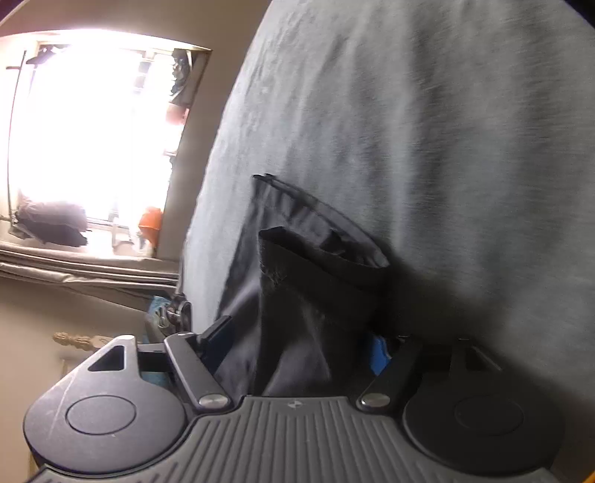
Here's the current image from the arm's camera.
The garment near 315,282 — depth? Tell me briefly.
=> The garment near 315,282 lies at roughly 103mm from the camera.
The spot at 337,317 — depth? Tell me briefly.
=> The spot at 337,317 lies at roughly 101mm from the camera.
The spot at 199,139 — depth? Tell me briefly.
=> The spot at 199,139 lies at roughly 1382mm from the camera.
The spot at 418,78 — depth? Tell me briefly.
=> The spot at 418,78 lies at roughly 95mm from the camera.
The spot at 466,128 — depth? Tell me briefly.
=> The spot at 466,128 lies at roughly 76mm from the camera.
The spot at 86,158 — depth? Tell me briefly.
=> The spot at 86,158 lies at roughly 1776mm from the camera.
